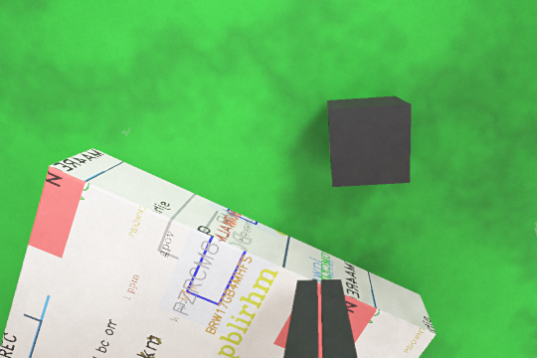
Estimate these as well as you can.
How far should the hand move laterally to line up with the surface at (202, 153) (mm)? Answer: 46 mm left
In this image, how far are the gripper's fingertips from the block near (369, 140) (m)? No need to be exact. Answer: 0.05 m
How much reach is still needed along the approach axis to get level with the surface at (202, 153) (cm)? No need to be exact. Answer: 5 cm
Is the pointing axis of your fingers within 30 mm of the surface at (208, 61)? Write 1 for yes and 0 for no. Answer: 0
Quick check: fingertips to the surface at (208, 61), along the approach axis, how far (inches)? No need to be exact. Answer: 2 in
